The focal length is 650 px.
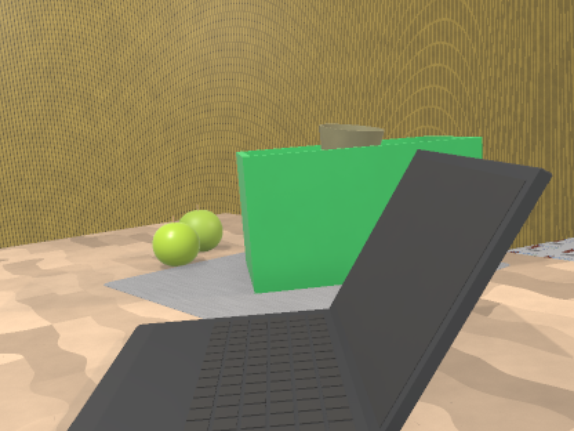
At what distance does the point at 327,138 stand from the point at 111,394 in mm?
487

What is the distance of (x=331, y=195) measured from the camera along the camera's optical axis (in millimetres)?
806

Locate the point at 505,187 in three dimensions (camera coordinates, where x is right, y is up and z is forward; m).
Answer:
(0.131, 0.017, 0.390)

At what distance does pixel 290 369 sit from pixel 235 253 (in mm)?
588

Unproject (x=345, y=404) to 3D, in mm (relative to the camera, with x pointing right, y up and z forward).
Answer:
(40, -129, 440)

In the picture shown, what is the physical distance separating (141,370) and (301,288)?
0.314 meters

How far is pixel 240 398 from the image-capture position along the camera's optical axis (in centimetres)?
46.5

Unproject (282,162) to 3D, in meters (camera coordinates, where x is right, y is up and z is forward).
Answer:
(-0.006, 0.064, 0.794)

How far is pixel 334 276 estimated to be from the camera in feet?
2.689

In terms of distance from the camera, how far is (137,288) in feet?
2.931

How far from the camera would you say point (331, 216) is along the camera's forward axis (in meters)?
0.809

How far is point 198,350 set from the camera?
57.9 cm

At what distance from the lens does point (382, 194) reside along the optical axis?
0.813m

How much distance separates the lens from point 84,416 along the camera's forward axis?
17.93 inches

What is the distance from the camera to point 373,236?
649 millimetres
